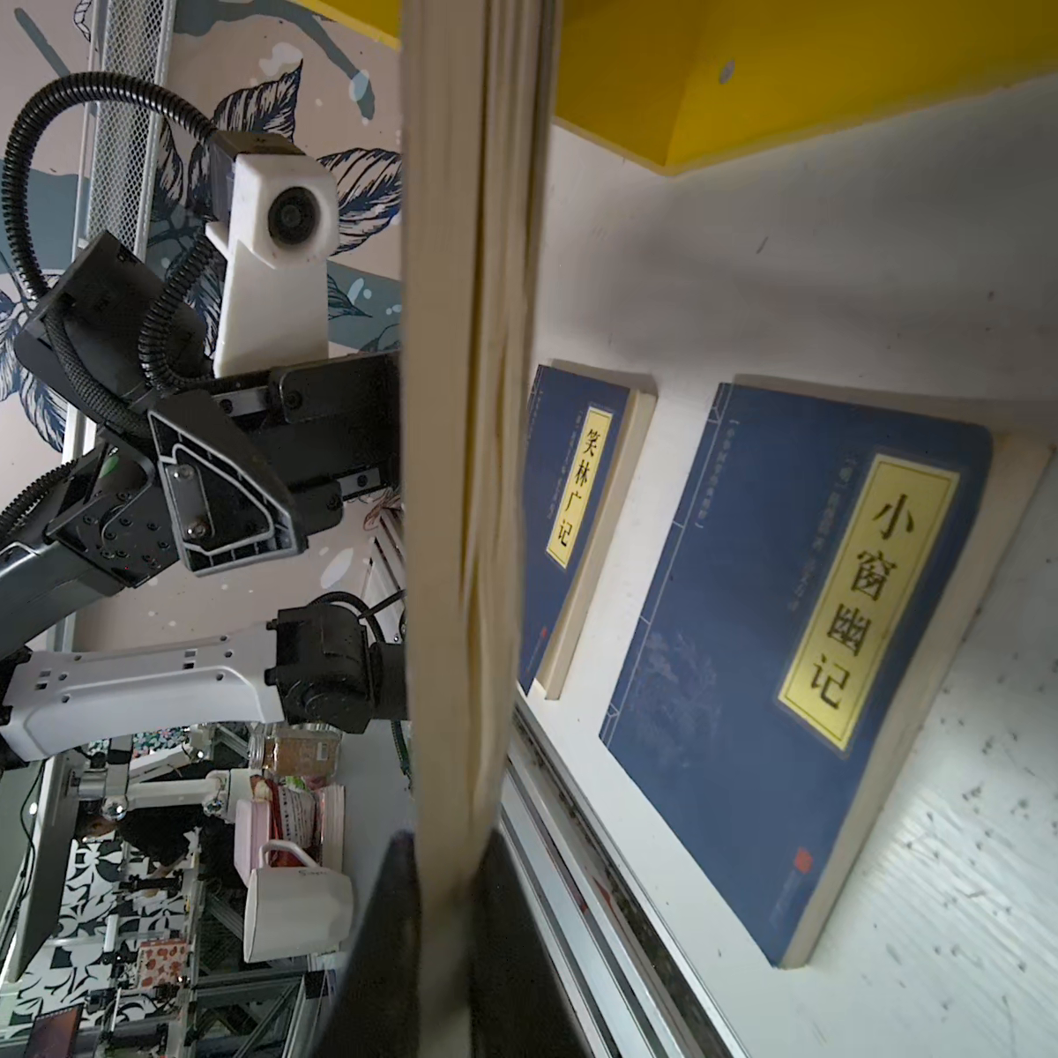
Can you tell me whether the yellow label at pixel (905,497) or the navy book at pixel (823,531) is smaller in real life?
The yellow label
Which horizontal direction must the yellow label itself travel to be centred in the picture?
Left
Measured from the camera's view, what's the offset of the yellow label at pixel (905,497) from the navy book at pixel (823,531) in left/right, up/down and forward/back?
Right: 1 centimetre, up: 1 centimetre, back: 3 centimetres
